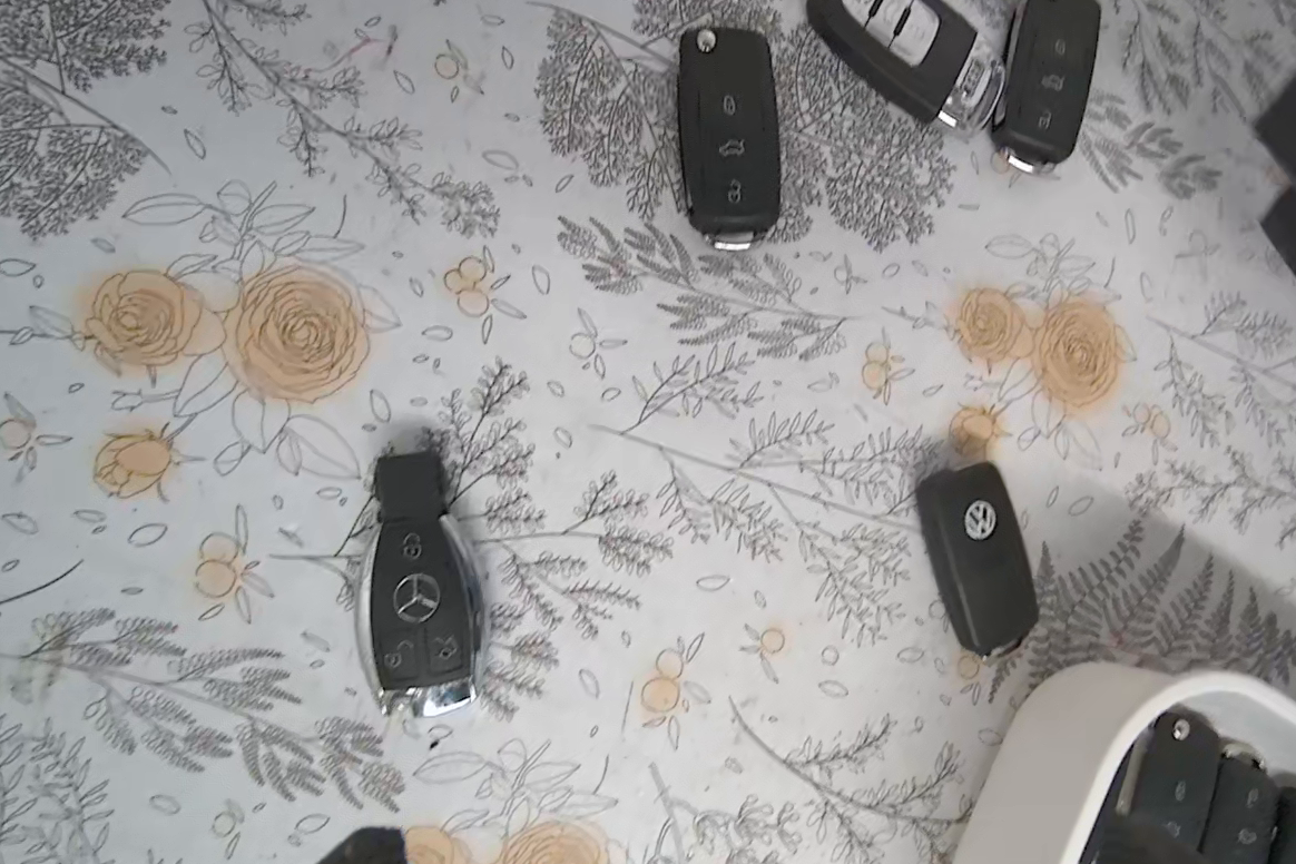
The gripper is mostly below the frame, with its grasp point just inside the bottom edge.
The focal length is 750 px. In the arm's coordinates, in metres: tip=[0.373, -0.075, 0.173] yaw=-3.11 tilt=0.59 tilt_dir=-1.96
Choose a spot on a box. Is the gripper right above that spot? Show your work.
Box: pixel (989, 854)
Where the gripper would land: (613, 623)
Gap right in the picture ≈ 0.124 m
Gap up in the picture ≈ -0.073 m
Picture right, in the arm's axes = (cos(yaw), sin(yaw)) = (cos(-3.11), sin(-3.11)) = (-1.000, -0.032)
Picture up, in the arm's axes = (-sin(yaw), cos(yaw)) = (0.032, -1.000)
Move = gap right × picture right + gap up × picture up = 0.124 × (-1.000, -0.032) + (-0.073) × (0.032, -1.000) = (-0.126, 0.069) m
Target = tip + move = (0.373, -0.075) + (-0.126, 0.069) = (0.247, -0.006) m
Distance to move = √((-0.126)² + 0.069²) = 0.144 m
Lined up (within 0.02 m)? 0.144 ≥ 0.02, so no
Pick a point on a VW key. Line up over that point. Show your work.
VW key: pixel (978, 561)
Where the gripper would land: (613, 623)
Gap right in the picture ≈ 0.129 m
Gap up in the picture ≈ 0.017 m
Picture right, in the arm's axes = (cos(yaw), sin(yaw)) = (cos(-3.11), sin(-3.11)) = (-1.000, -0.032)
Picture up, in the arm's axes = (-sin(yaw), cos(yaw)) = (0.032, -1.000)
Move = gap right × picture right + gap up × picture up = 0.129 × (-1.000, -0.032) + 0.017 × (0.032, -1.000) = (-0.128, -0.021) m
Target = tip + move = (0.373, -0.075) + (-0.128, -0.021) = (0.245, -0.096) m
Distance to move = √((-0.128)² + (-0.021)²) = 0.130 m
Lined up before moving (within 0.02 m)? 0.130 ≥ 0.02, so no
